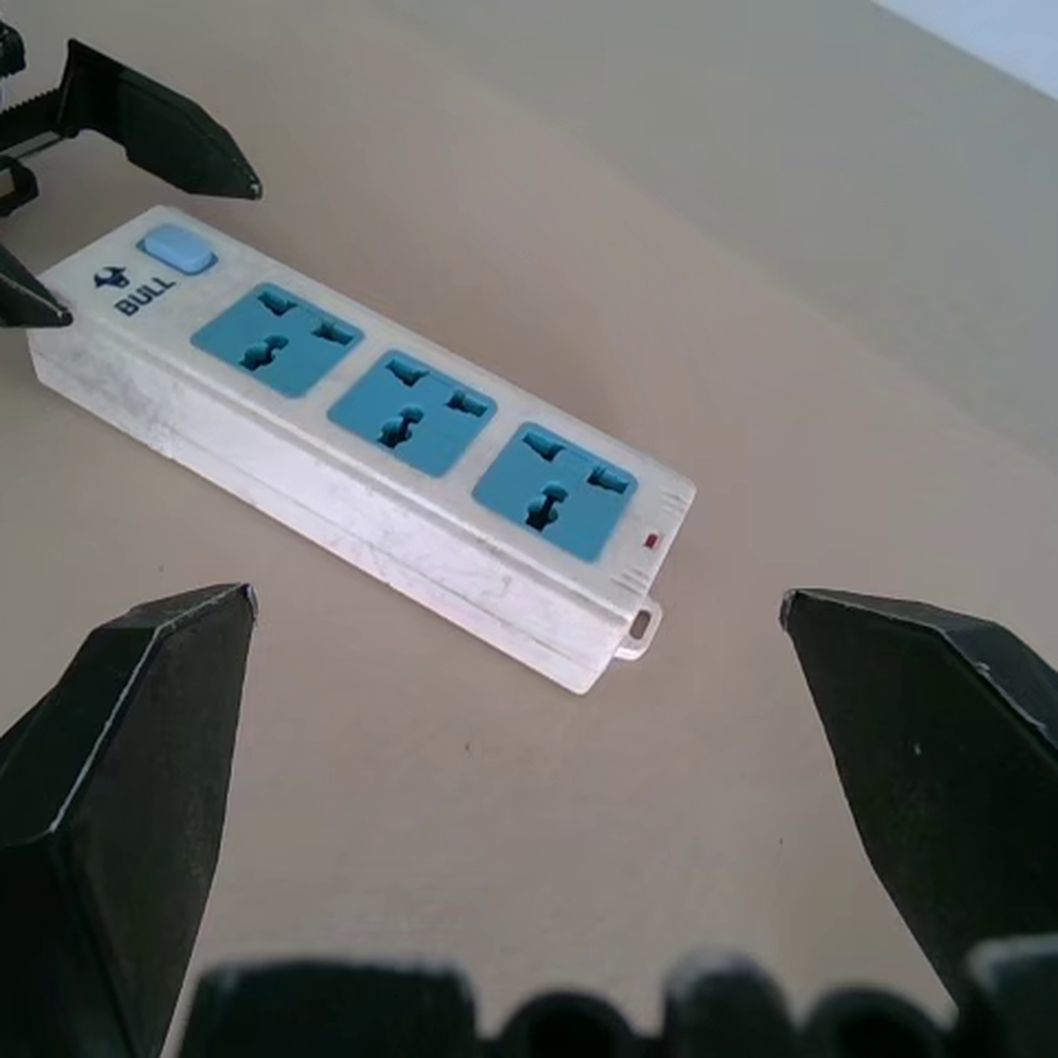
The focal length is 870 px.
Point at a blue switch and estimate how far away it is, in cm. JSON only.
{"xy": [179, 247], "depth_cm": 24.3}
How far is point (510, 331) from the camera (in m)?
0.32
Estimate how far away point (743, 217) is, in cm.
41.8
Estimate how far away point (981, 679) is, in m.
0.07
